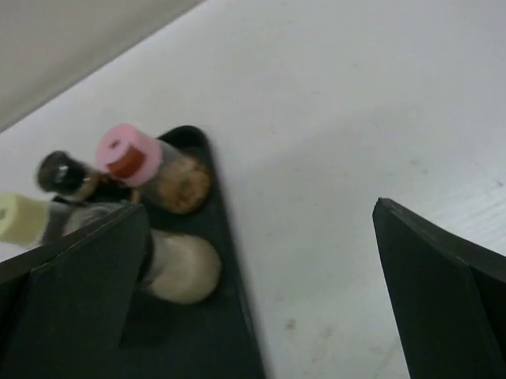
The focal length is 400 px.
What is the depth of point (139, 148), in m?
0.335
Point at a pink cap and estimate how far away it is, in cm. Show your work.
Location: (128, 154)
Edges: (102, 139), (156, 170)
Size in pixels = √((156 − 102)² + (170 − 139)²) = 62 px
Physical size ≈ 5.6 cm
Distance = focal length × physical size ÷ size in pixels = 400 × 5.6 ÷ 62 = 36.1 cm
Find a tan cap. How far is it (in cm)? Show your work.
Location: (14, 220)
Edges: (11, 242), (19, 195)
Size in pixels = √((19 − 11)² + (242 − 195)²) = 48 px
Physical size ≈ 4.5 cm
Distance = focal length × physical size ÷ size in pixels = 400 × 4.5 ÷ 48 = 37.5 cm
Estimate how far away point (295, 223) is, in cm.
36.3
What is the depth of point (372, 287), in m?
0.314
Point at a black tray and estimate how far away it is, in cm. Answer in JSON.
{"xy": [198, 351], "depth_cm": 35.3}
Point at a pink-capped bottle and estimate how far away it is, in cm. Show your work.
Location: (168, 177)
Edges: (100, 141), (205, 196)
Size in pixels = √((205 − 100)² + (196 − 141)²) = 119 px
Physical size ≈ 11.4 cm
Distance = focal length × physical size ÷ size in pixels = 400 × 11.4 ÷ 119 = 38.3 cm
